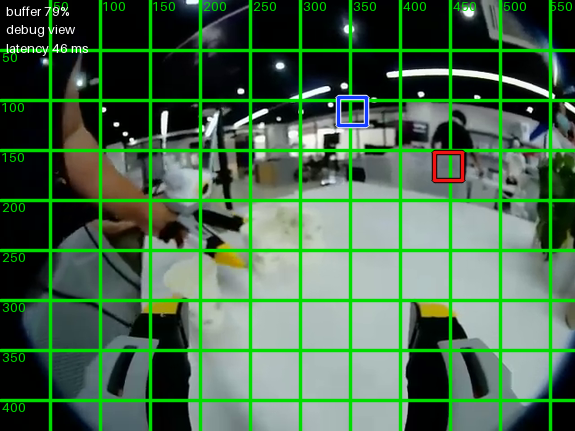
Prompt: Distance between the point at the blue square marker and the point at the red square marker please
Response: 502.5cm

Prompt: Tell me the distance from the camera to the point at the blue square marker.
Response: 482.2cm

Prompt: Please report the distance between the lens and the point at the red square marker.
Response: 76.8cm

